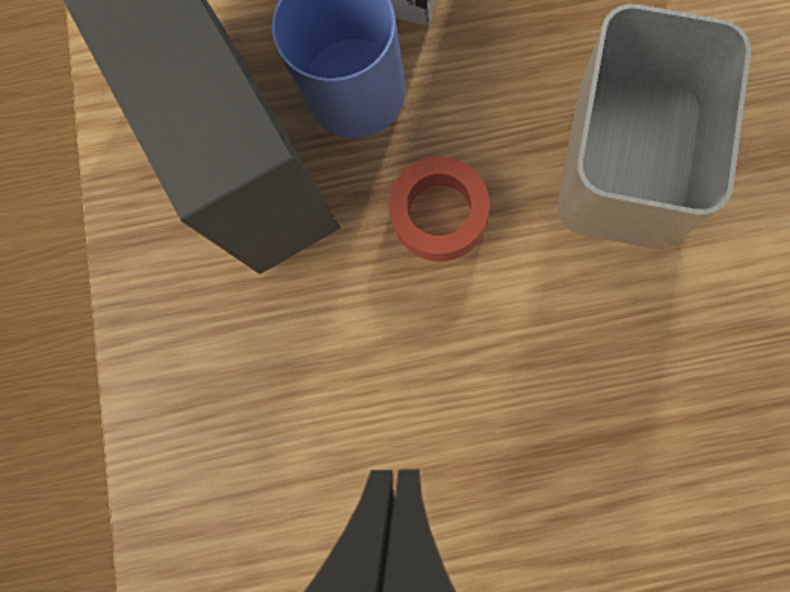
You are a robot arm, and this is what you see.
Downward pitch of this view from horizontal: 79 deg
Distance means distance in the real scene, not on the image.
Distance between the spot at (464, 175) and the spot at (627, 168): 8.8 cm
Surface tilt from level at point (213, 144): 0 deg
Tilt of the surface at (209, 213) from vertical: 1 deg
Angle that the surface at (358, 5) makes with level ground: 90 deg
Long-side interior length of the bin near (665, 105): 8.8 cm
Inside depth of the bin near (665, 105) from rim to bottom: 6.4 cm
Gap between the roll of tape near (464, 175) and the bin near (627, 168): 3.6 cm
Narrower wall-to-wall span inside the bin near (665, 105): 6.2 cm
